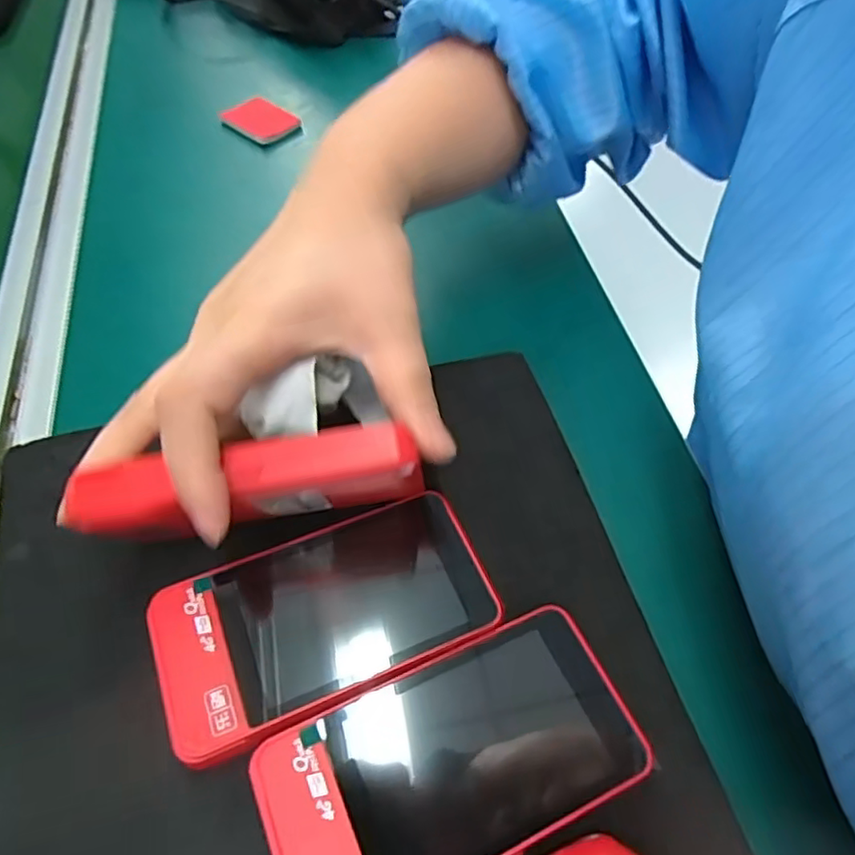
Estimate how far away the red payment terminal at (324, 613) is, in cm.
23.8
